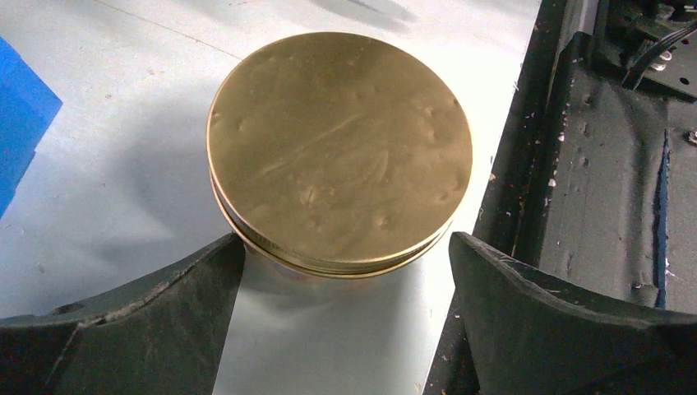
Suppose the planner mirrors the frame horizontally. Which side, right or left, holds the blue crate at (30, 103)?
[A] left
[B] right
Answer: B
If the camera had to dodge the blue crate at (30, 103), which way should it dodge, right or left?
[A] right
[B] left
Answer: A
